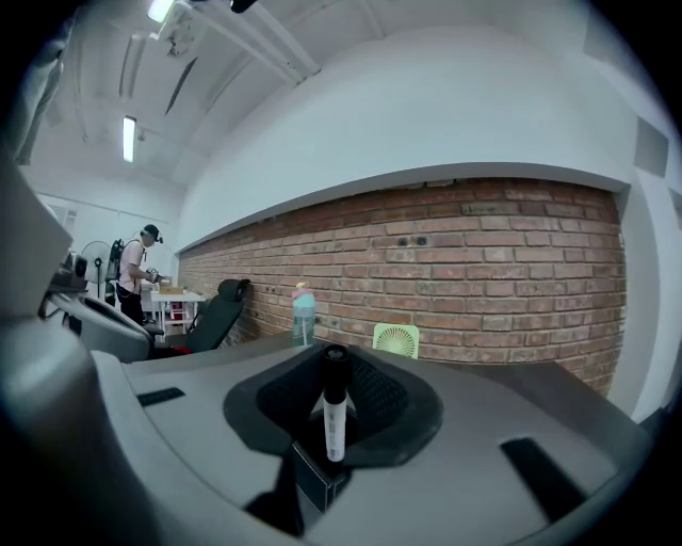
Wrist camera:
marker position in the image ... (335, 411)
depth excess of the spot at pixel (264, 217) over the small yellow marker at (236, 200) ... not in view
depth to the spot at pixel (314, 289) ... 799 mm
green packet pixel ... green packet not found
